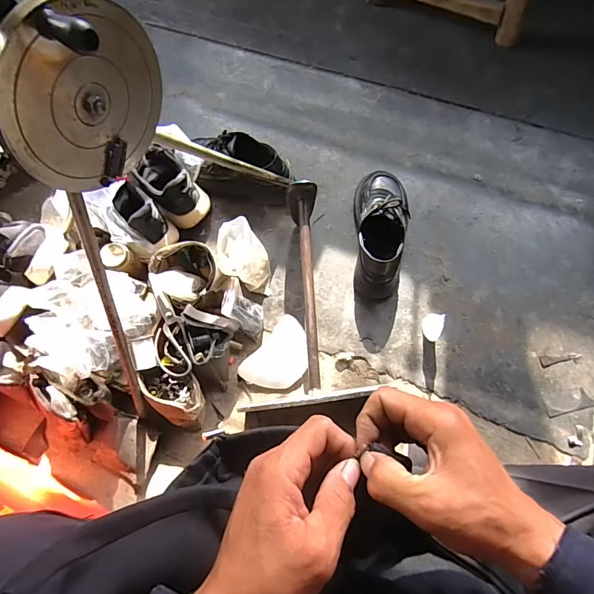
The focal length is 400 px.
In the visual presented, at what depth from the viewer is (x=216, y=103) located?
88.7 centimetres

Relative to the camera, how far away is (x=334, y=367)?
72.1cm

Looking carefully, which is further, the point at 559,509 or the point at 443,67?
the point at 443,67

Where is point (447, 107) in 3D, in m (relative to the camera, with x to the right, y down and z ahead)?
(0.316, -0.398, 0.847)

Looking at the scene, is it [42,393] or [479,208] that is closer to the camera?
[42,393]

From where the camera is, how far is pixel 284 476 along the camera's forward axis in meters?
0.252

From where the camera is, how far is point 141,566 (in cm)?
27.7

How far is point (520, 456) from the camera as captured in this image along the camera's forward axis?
662 mm

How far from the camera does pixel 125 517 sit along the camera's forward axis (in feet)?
0.943

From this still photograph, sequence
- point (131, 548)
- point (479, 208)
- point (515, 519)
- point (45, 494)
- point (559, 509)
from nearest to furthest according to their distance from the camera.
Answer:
point (515, 519) < point (131, 548) < point (559, 509) < point (45, 494) < point (479, 208)

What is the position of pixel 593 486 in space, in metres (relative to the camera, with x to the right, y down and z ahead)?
(0.303, 0.193, 0.411)

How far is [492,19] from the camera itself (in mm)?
828

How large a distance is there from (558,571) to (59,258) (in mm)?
711

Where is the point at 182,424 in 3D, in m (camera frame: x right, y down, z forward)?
(-0.186, 0.207, 0.656)

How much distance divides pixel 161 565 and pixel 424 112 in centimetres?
88.3

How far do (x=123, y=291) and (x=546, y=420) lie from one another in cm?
72.7

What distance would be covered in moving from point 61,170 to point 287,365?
1.513 ft

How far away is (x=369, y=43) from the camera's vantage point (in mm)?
900

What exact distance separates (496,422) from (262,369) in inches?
16.07

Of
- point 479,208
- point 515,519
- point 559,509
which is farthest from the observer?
point 479,208

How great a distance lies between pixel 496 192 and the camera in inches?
31.61

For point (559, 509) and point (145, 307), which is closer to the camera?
point (559, 509)

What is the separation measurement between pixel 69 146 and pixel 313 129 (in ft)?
1.929
